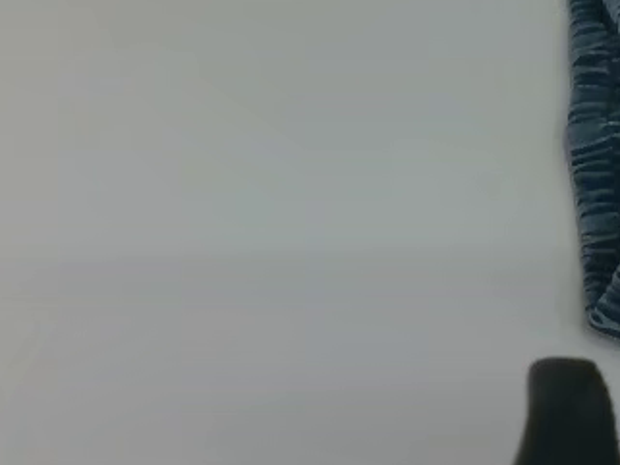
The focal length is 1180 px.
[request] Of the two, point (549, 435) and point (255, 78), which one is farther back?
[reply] Point (255, 78) sits farther back.
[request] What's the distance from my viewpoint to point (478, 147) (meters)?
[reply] It's 0.535 m away.
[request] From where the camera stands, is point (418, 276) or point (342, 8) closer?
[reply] Should be point (418, 276).
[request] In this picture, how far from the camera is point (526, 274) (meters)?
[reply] Estimated at 0.493 m.
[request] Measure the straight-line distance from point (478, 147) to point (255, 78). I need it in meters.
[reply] I get 0.115 m.
